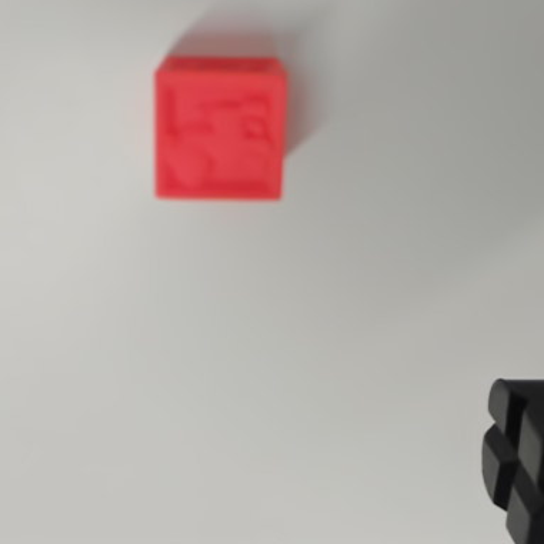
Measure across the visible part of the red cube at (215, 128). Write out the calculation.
Real span ≈ 5.2 cm
Edges: (157, 128), (284, 128)
Span in pixels = 284 - 157 = 127 px
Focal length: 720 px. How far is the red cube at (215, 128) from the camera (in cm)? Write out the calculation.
Depth = focal length * real span / span in pixels = 720 * 5.2 / 127 = 29.5 cm
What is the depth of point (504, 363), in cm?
38.3
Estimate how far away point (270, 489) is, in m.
0.407
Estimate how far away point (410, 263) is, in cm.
36.7
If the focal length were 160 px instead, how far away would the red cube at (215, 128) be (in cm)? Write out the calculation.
Depth = focal length * real span / span in pixels = 160 * 5.2 / 127 = 6.6 cm
